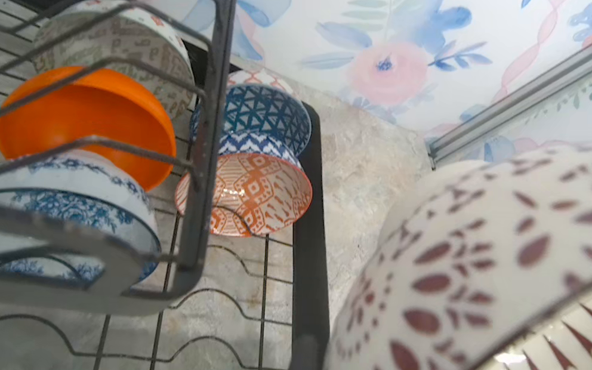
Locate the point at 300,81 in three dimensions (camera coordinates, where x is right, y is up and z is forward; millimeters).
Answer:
(8, 149, 602)

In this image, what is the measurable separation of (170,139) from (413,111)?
50.3 cm

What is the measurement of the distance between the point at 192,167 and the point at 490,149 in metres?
0.71

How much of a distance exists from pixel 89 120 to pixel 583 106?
0.68m

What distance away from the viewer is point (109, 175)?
249 millimetres

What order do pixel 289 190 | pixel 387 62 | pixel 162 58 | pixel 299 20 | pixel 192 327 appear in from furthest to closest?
pixel 387 62 → pixel 299 20 → pixel 289 190 → pixel 192 327 → pixel 162 58

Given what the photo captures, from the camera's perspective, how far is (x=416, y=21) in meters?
0.52

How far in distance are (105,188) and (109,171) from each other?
0.047 ft

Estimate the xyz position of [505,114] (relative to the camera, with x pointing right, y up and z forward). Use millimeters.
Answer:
(375, 118, 677)

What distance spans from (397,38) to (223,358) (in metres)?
0.42

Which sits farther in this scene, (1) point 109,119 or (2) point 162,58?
(2) point 162,58

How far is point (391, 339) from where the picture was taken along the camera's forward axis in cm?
6.1

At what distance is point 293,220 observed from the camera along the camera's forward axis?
1.306 ft

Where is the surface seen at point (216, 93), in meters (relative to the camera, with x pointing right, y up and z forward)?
(-0.028, 0.031, 0.144)

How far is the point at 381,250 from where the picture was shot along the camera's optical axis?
7.8cm

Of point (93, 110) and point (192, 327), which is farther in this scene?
point (192, 327)

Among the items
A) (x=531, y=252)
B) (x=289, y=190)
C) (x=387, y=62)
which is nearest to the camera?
(x=531, y=252)

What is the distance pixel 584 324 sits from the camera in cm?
12.0

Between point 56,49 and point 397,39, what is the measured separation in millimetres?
413

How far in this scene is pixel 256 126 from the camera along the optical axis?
34.9 centimetres

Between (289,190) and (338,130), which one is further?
(338,130)

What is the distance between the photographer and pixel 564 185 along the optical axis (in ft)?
0.19

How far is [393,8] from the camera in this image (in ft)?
1.63
